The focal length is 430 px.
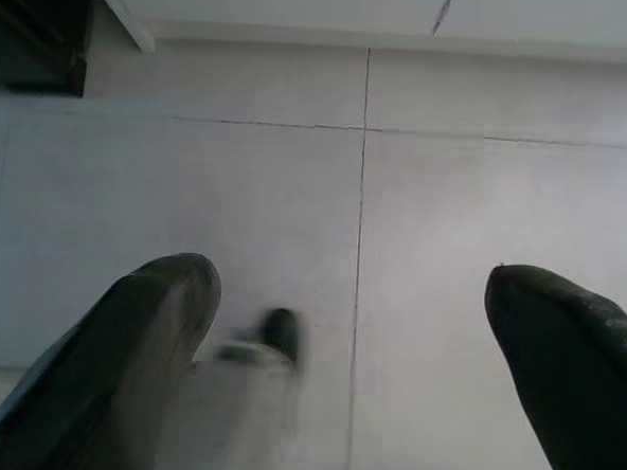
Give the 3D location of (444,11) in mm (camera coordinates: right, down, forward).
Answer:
(174, -299, 571)

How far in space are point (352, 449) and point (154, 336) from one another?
646 millimetres

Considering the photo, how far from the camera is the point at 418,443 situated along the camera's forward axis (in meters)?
0.636

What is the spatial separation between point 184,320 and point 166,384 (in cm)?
1.2

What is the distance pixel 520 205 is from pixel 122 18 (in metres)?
0.660

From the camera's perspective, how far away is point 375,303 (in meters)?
0.648

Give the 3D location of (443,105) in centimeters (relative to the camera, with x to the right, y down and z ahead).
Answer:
(20.5, -20.5, 67.8)

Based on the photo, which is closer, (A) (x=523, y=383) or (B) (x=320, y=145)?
(A) (x=523, y=383)

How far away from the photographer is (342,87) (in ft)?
2.233

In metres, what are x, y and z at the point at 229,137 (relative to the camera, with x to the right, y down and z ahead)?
(-0.131, -0.153, 0.670)

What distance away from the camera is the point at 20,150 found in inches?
26.40

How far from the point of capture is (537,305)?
80mm

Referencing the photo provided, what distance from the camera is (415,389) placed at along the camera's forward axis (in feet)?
2.103

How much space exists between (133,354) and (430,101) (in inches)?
27.19

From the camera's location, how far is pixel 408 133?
0.672 meters

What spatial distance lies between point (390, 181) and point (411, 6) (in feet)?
0.787

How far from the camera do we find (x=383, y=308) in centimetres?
64.8

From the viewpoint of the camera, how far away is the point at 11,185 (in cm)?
66.6

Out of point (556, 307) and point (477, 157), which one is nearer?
point (556, 307)

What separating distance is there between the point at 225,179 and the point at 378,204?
240 millimetres

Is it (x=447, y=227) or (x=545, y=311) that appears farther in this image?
(x=447, y=227)
